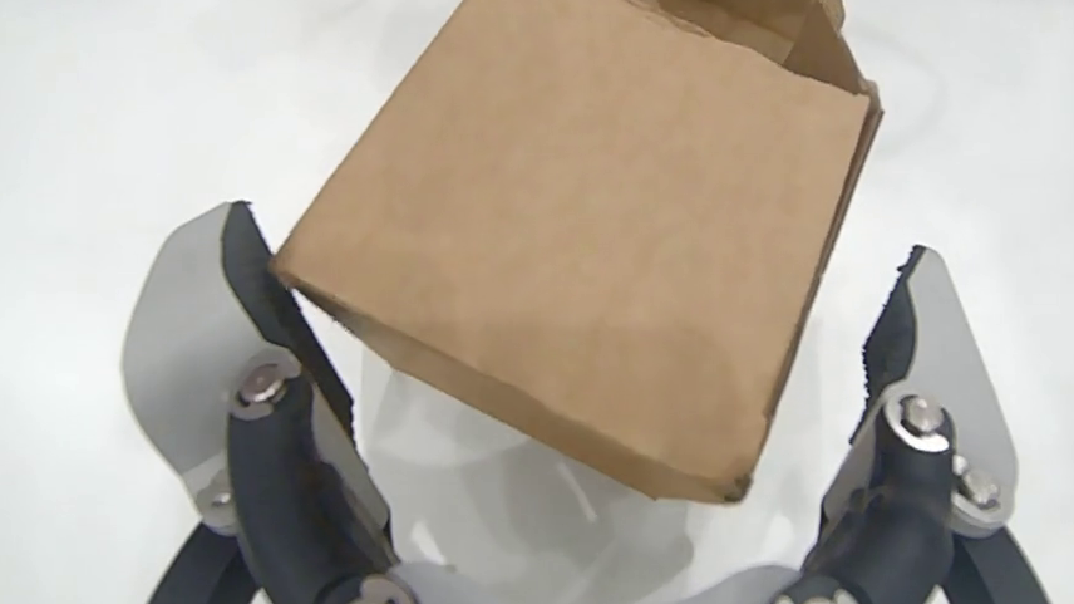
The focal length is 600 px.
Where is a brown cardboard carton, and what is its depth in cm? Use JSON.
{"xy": [585, 220], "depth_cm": 9.6}
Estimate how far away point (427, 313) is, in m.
0.087
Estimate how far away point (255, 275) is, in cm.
9.0
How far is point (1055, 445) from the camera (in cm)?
16.8
